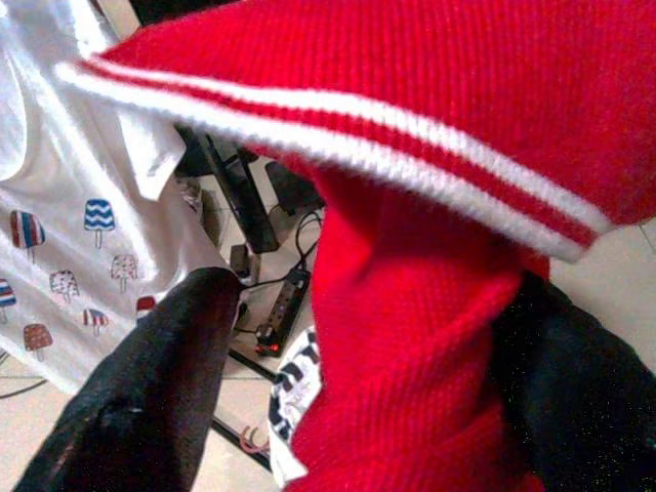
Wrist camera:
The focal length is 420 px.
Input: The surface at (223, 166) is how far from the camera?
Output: 81.6 cm or so.
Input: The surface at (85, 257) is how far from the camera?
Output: 52.9 cm or so.
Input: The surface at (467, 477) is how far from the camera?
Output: 6.9 cm or so.
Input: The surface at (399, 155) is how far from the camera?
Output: 5.7 cm or so.
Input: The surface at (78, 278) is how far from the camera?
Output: 54.5 cm or so.
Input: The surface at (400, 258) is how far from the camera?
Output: 6.7 cm or so.
